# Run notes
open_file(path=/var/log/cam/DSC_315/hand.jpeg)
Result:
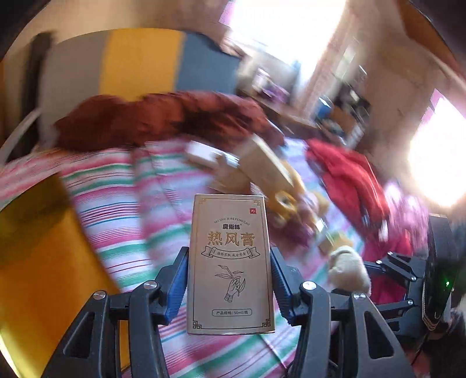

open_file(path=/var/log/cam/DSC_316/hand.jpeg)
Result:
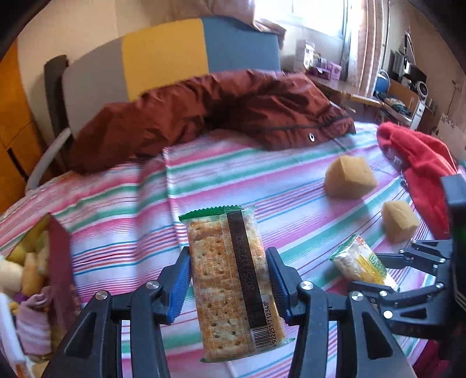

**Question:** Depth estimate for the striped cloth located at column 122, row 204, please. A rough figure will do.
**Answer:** ~23 cm.

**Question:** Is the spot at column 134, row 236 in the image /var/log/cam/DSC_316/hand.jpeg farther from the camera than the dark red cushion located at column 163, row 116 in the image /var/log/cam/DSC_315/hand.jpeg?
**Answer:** No.

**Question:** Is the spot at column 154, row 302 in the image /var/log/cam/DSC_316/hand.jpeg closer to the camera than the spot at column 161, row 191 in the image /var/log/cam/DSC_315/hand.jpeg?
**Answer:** Yes.

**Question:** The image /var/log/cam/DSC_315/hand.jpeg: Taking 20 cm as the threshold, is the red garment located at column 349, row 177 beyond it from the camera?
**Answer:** Yes.

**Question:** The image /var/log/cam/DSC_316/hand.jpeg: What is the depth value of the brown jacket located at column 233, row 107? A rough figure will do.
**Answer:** ~32 cm.

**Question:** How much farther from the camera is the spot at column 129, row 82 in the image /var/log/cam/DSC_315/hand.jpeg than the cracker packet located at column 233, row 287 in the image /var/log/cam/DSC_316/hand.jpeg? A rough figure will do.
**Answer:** 51 cm.

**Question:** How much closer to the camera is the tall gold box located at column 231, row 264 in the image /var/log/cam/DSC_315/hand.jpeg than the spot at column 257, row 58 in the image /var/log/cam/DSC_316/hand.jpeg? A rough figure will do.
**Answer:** 54 cm.

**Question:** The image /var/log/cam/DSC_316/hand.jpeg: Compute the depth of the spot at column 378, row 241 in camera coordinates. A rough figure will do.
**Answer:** ~18 cm.

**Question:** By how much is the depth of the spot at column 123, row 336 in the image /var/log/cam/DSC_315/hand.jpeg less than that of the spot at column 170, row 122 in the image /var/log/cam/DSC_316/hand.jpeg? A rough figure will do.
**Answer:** 13 cm.

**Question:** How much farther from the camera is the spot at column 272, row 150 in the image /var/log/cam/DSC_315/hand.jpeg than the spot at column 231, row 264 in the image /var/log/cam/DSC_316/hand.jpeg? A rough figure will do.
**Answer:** 45 cm.

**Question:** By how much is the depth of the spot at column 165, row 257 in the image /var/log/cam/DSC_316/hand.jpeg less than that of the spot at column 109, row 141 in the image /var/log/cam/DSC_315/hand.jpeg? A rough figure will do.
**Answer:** 11 cm.

